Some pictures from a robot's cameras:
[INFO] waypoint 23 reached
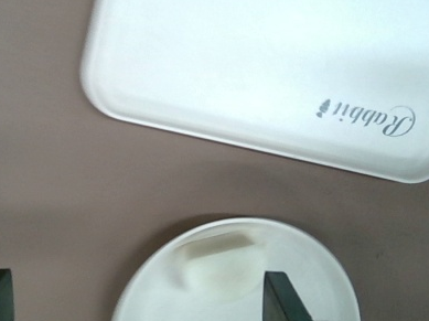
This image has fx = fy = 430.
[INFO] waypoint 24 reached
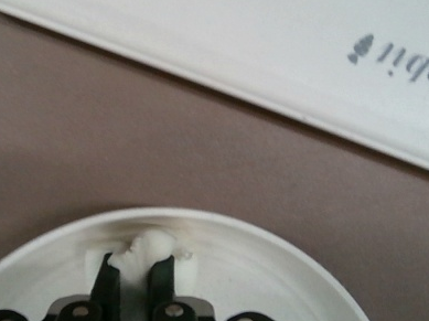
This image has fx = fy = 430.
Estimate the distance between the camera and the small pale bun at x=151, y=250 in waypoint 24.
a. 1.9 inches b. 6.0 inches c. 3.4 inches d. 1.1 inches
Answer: b.
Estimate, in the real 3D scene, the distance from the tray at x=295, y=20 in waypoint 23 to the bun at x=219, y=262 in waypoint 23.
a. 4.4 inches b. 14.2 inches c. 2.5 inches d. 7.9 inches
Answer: d.
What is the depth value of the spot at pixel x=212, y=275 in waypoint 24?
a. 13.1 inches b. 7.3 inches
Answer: b.
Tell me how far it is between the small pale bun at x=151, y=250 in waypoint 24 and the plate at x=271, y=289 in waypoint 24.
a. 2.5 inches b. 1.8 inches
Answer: a.
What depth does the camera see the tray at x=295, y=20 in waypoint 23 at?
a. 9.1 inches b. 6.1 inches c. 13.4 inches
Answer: c.
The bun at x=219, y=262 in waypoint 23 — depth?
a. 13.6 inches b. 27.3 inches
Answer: a.
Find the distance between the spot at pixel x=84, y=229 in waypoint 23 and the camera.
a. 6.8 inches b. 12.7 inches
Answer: b.
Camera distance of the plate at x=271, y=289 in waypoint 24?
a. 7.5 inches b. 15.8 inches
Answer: a.
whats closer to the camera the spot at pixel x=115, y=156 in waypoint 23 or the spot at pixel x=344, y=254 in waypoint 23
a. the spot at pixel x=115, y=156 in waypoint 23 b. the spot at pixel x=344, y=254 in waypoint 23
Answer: a.
